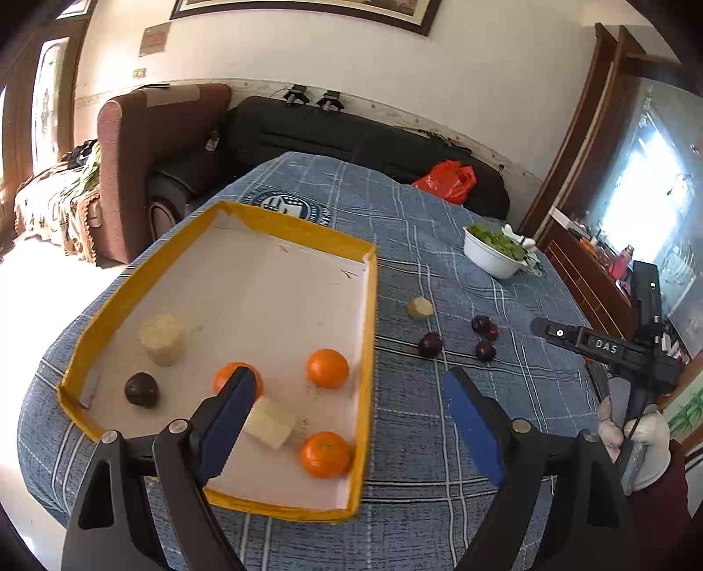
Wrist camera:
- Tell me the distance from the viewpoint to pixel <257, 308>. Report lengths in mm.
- 269 millimetres
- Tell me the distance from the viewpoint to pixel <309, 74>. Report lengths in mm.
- 1299 millimetres
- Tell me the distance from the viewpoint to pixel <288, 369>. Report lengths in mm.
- 230 millimetres
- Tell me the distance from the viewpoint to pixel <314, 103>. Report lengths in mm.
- 1413 millimetres
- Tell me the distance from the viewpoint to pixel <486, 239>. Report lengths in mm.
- 468 millimetres
